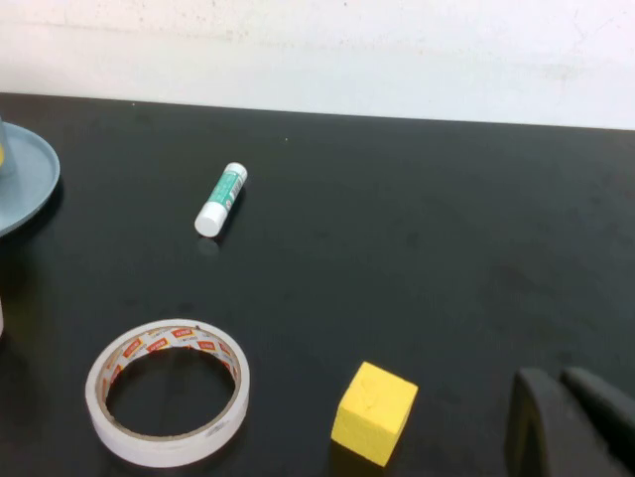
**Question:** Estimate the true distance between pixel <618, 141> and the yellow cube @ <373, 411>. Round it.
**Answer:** 0.51 m

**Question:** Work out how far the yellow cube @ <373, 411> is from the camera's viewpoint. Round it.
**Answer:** 0.33 m

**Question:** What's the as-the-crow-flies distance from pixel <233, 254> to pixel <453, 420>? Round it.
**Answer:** 0.21 m

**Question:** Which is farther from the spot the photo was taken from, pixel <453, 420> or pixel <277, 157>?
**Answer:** pixel <277, 157>

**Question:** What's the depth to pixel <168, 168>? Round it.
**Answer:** 0.55 m

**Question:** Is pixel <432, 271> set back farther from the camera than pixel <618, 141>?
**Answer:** no

